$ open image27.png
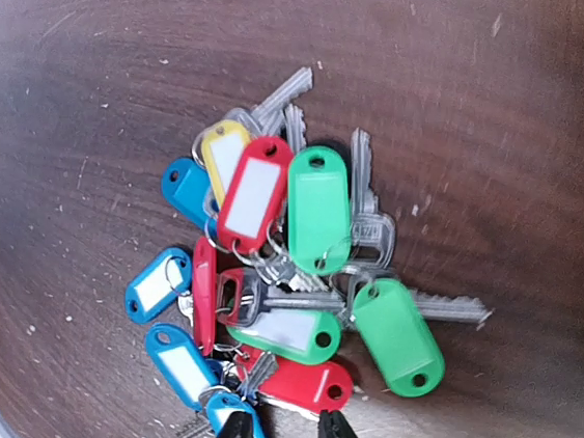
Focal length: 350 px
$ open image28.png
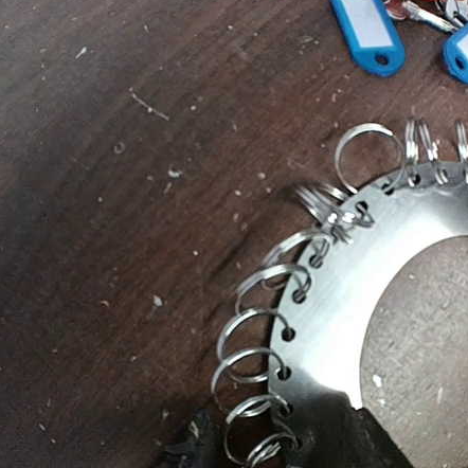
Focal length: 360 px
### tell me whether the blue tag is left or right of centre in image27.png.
left

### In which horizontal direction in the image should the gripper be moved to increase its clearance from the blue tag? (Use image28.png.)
left

